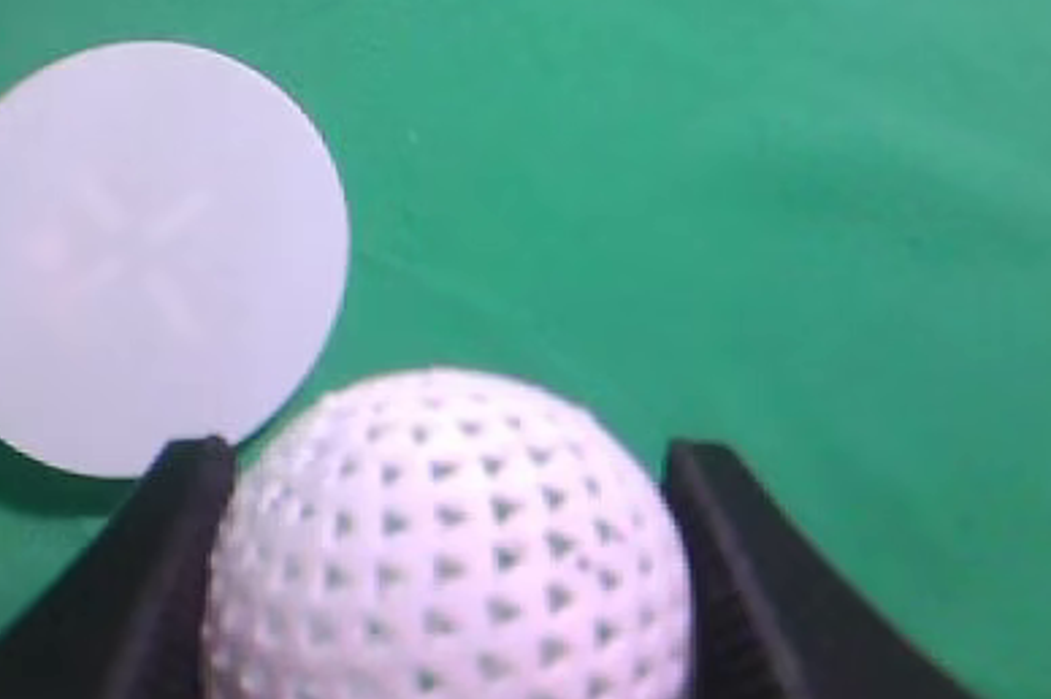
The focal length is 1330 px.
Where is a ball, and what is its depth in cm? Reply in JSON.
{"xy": [448, 621], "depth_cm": 8.9}
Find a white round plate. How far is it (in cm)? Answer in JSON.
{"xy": [136, 242], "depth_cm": 36.1}
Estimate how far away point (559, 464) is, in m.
0.098
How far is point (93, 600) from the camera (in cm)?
8.8
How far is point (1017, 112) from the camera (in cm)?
31.5
